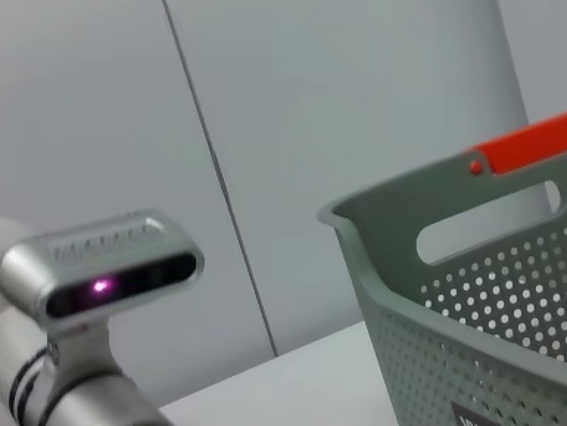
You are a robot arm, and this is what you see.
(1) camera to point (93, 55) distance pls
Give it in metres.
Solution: 0.833 metres
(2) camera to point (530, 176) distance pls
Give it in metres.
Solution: 0.612 metres
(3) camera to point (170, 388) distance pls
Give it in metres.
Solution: 0.906 metres
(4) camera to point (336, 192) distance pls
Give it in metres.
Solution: 0.938 metres
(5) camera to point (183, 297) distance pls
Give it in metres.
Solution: 0.899 metres
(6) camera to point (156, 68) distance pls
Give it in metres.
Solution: 0.855 metres
